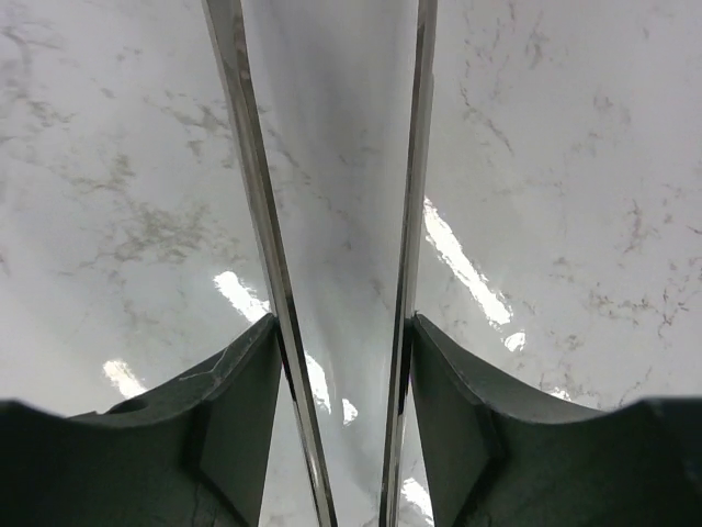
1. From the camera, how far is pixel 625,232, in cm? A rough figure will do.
Roughly 16 centimetres
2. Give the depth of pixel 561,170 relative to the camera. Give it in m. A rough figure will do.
Roughly 0.15 metres
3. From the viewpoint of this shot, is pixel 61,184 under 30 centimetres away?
Yes
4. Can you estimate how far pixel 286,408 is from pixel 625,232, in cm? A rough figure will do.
Roughly 15 centimetres
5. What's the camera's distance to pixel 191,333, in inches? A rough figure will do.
Roughly 7 inches
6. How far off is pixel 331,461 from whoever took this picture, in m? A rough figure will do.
Roughly 0.19 metres
